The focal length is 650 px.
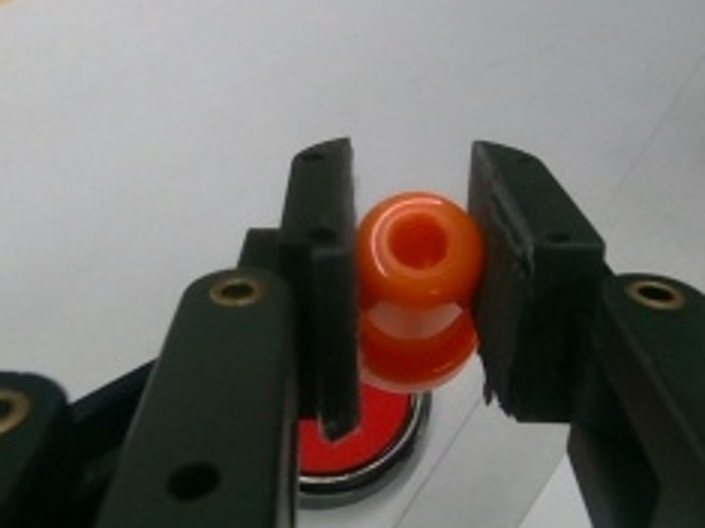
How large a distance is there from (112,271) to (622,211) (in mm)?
206

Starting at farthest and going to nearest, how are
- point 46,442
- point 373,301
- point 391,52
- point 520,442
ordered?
1. point 391,52
2. point 520,442
3. point 373,301
4. point 46,442

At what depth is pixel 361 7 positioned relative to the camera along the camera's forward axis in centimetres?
35.4

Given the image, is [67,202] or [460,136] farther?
[460,136]

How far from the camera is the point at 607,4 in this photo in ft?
1.257

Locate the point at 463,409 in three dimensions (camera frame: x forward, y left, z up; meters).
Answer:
(0.211, -0.036, -0.047)

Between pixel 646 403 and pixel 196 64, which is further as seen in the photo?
pixel 196 64

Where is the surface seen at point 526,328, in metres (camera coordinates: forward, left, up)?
(0.081, -0.022, -0.008)

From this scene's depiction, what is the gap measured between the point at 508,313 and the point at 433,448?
0.418 ft

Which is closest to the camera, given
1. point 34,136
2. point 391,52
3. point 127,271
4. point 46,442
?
point 46,442

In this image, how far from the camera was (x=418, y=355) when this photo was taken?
102 mm

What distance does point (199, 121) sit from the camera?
0.930 feet

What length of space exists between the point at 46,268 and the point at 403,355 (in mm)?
171

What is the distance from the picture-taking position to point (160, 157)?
0.877 ft

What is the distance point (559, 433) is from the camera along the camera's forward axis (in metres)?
0.209

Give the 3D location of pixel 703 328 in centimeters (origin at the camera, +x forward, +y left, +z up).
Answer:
(6.7, -3.7, -0.7)

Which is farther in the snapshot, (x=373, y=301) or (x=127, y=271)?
(x=127, y=271)

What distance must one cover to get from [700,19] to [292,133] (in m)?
0.271

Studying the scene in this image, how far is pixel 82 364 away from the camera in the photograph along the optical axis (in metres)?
0.207

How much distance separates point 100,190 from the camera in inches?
9.95

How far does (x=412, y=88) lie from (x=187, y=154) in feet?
0.373

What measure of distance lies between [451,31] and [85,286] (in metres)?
0.232

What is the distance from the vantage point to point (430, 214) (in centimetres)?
9.9
